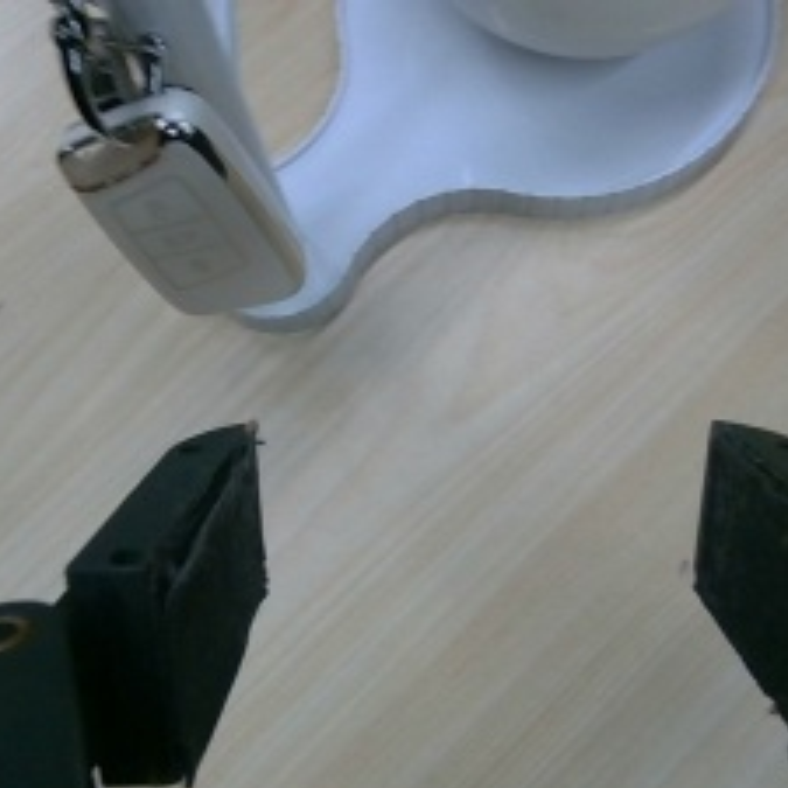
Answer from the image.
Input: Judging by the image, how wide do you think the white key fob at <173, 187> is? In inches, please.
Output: 1.6 inches
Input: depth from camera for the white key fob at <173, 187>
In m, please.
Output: 0.176 metres
